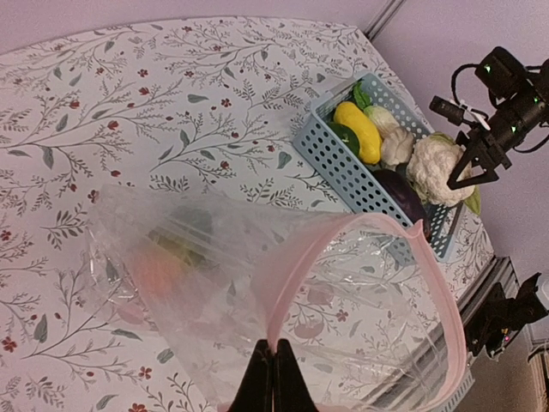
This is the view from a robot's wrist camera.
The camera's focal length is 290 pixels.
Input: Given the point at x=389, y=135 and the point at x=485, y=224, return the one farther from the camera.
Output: The point at x=485, y=224.
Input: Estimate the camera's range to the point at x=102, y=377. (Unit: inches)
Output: 9.3 inches.
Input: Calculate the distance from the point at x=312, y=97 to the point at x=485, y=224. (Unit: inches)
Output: 21.9 inches.
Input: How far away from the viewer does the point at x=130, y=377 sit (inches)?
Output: 9.8 inches.
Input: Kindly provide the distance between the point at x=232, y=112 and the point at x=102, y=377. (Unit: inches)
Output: 15.4 inches.
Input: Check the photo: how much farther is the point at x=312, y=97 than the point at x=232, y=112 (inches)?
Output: 3.1 inches.
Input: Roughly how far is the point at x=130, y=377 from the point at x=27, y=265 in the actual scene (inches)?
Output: 6.7 inches.
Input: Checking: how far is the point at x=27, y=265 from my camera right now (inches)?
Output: 9.7 inches.
